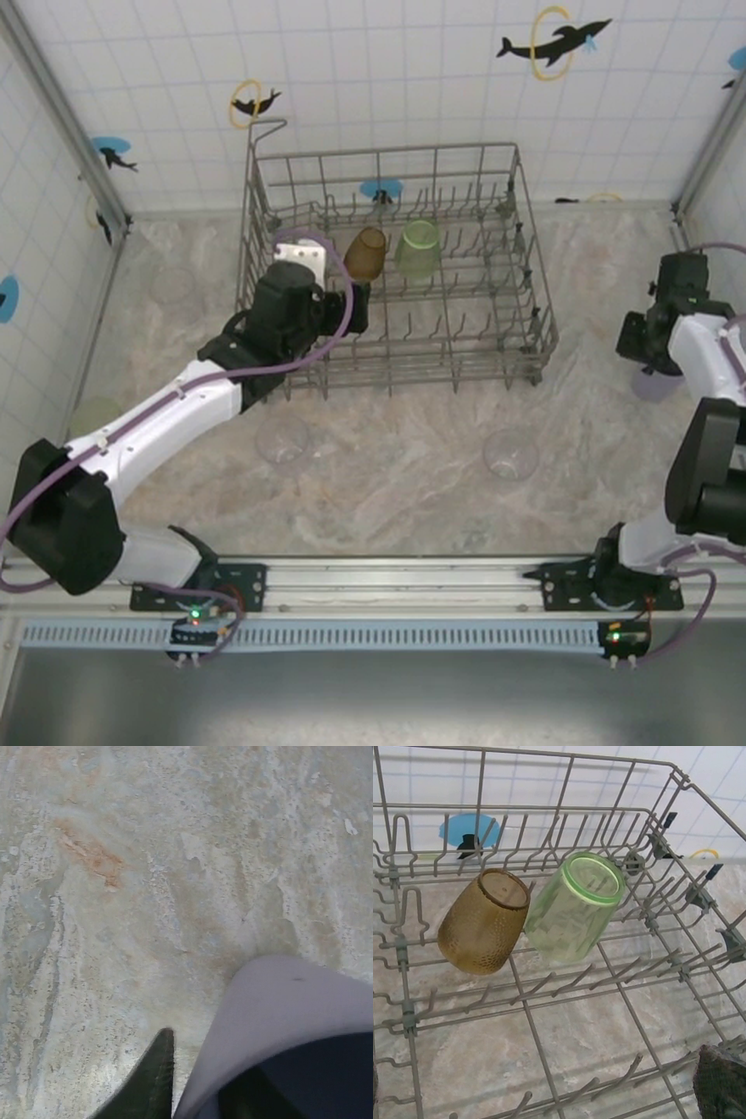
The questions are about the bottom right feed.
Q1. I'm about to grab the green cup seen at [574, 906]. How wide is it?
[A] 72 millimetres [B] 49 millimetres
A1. [A]

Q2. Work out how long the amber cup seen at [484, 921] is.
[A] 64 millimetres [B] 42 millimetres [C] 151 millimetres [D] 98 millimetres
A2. [D]

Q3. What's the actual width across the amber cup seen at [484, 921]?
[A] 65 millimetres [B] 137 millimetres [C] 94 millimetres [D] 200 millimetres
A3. [A]

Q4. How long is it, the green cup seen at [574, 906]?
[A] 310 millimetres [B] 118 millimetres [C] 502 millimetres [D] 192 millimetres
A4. [B]

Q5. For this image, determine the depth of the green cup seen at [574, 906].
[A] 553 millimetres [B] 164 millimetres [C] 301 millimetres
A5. [C]

